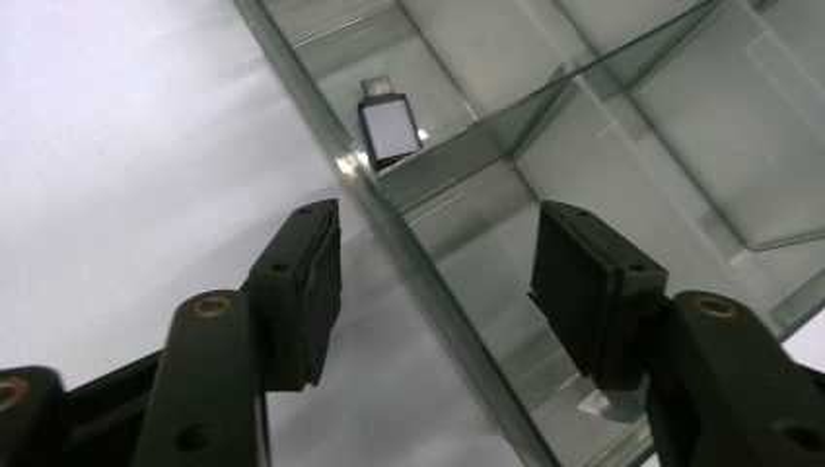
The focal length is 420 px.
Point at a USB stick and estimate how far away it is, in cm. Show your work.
Location: (390, 131)
Endpoints: (362, 128), (410, 112)
Apparent size = sqrt((410 - 362)**2 + (128 - 112)**2) = 51 px
Physical size ~ 1.4 cm
Distance = focal length * physical size / apparent size = 420 * 1.4 / 51 = 11.5 cm
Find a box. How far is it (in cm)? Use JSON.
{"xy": [586, 146], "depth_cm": 9.4}
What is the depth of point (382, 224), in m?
0.081
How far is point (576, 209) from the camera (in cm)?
8.2
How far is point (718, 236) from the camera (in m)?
0.128
